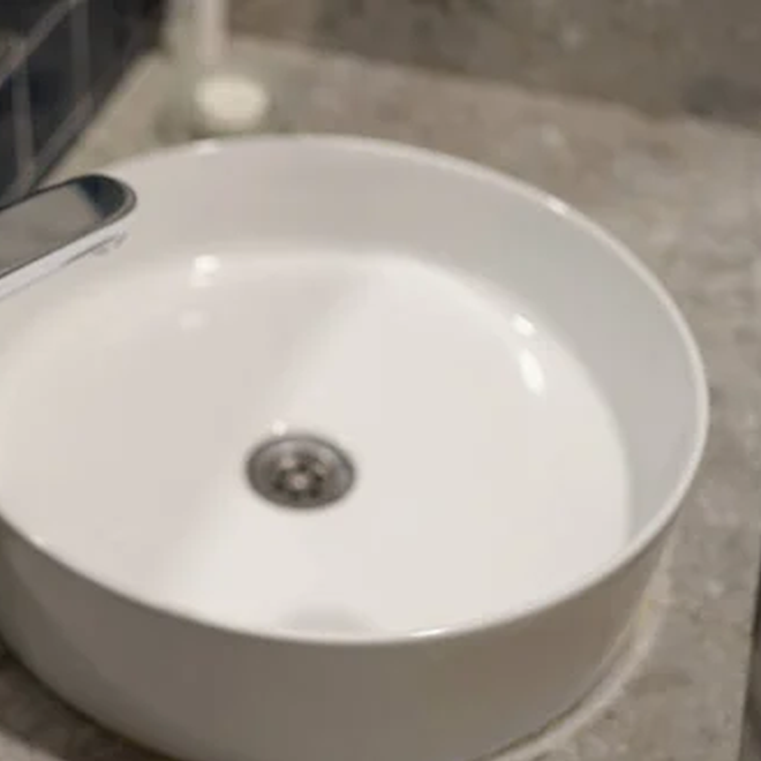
distance from the sink rim at (464, 626) to the sink drain at (298, 471) - 0.22 m
depth reading for the sink drain at (298, 471) - 1.23 m
3D distance between point (750, 157) and the sink basin interior at (351, 356) - 0.34 m
